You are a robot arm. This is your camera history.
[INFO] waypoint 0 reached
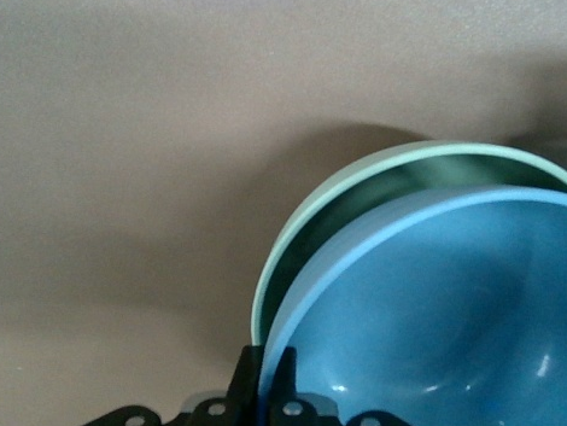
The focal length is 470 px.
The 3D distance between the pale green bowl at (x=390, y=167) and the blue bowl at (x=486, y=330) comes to 8 cm.
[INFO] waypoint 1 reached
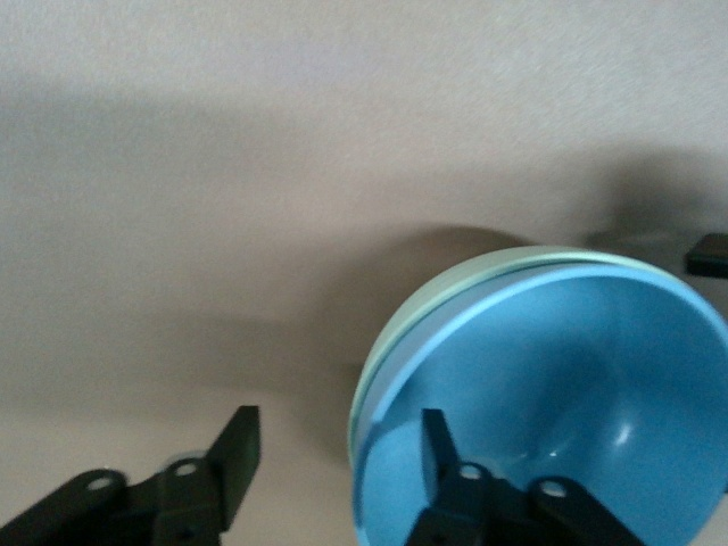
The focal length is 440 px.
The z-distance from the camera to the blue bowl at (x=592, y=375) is 19 cm.
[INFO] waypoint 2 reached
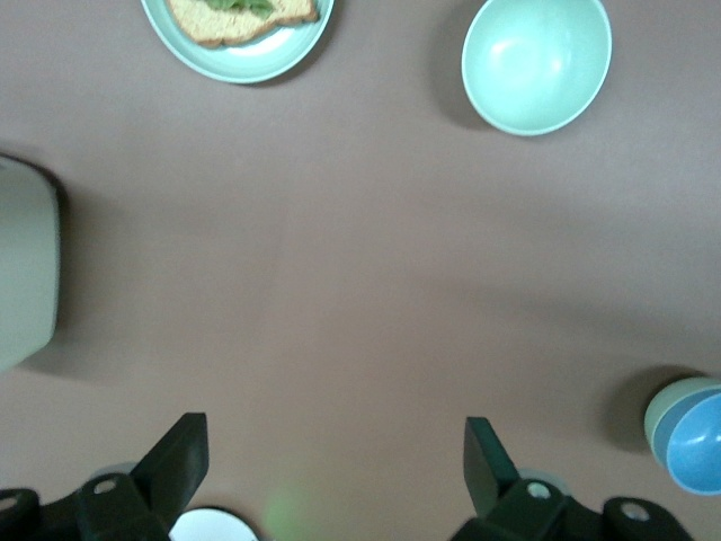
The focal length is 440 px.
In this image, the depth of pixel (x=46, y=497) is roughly 68 cm.
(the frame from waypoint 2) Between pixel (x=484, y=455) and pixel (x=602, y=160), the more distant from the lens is pixel (x=602, y=160).
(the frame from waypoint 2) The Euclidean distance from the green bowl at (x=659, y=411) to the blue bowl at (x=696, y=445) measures 7 cm.
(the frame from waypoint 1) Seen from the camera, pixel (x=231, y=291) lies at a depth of 19 cm.
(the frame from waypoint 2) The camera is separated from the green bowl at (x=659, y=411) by 52 cm.
